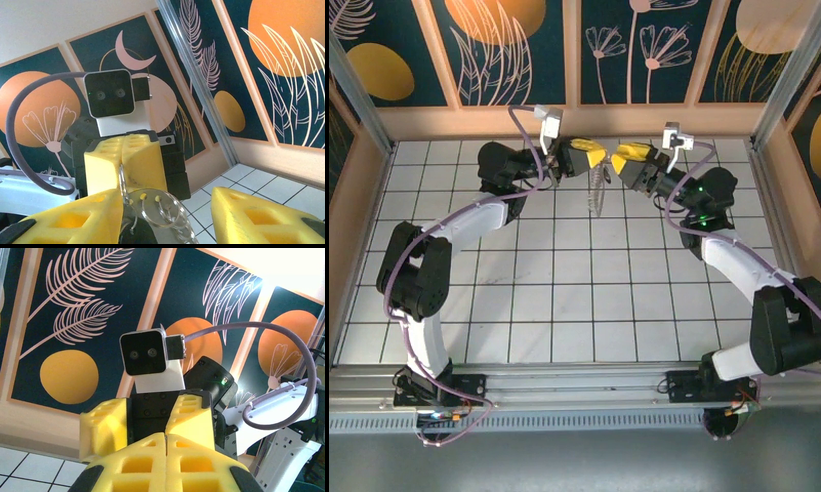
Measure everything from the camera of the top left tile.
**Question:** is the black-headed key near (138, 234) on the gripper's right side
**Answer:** Nope

